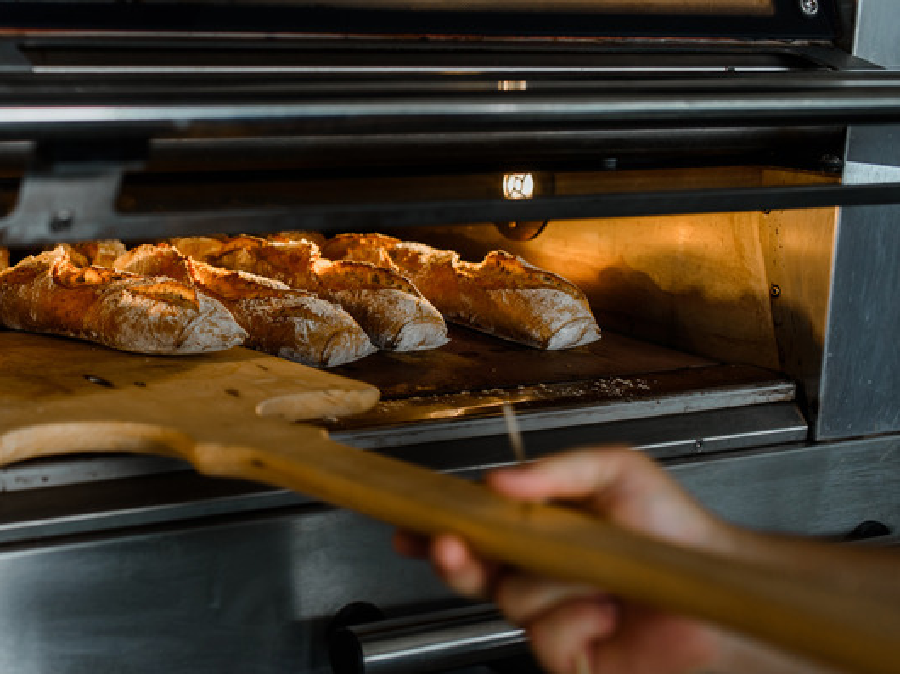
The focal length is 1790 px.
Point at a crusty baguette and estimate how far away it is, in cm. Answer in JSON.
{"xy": [484, 291], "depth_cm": 144.2}
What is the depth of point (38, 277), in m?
1.39
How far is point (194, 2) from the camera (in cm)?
120.1
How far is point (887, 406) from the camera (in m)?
1.35
